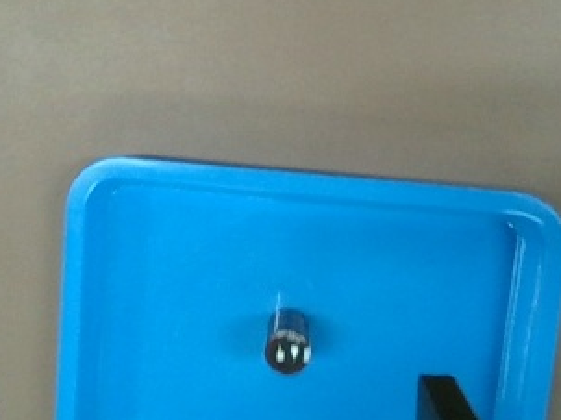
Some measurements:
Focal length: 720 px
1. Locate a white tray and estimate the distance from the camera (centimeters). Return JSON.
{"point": null, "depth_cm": null}
